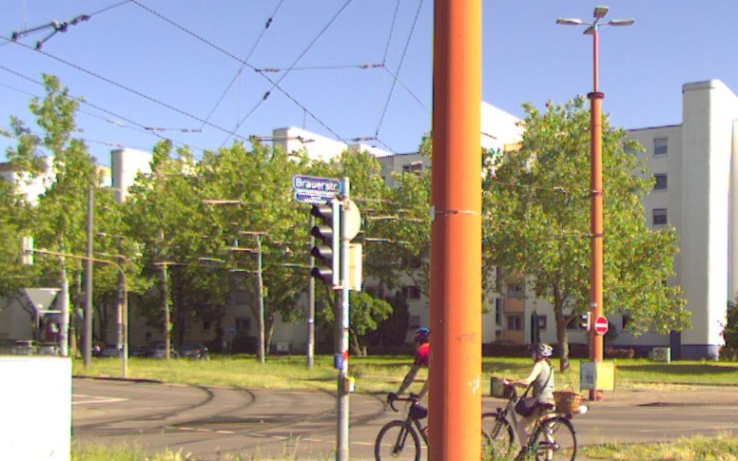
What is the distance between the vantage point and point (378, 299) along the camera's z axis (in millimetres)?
77052

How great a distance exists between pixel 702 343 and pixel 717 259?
6.43m

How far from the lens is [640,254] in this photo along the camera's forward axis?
54.7 meters

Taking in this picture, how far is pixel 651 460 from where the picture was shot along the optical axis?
468 inches

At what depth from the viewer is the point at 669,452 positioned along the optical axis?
484 inches

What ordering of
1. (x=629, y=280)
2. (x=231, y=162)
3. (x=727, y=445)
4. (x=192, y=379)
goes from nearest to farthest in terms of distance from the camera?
(x=727, y=445), (x=192, y=379), (x=629, y=280), (x=231, y=162)

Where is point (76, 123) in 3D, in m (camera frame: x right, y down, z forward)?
(-14.32, -4.97, 50.38)

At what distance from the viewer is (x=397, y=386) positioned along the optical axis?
11.0 m

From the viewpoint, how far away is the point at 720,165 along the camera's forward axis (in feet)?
230

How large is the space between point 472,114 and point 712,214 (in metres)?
65.4

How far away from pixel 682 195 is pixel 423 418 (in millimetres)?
66038

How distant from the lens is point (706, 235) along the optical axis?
67.9 metres

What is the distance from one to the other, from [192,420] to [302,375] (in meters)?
20.0

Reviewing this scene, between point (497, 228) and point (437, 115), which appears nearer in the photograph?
point (437, 115)

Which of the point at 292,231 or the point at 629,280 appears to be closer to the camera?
the point at 629,280

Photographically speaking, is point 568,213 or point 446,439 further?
point 568,213

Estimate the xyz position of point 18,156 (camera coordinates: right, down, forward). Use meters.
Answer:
(-16.01, -3.12, 47.08)

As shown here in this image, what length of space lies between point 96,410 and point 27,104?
27037 mm

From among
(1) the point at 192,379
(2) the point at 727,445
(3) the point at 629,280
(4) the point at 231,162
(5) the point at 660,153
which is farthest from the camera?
(5) the point at 660,153

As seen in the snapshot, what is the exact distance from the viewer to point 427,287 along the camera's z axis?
762cm

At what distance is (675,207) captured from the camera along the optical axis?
73660mm

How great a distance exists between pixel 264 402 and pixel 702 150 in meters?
51.7

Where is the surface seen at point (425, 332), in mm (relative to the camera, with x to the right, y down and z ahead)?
(475, 797, 7636)
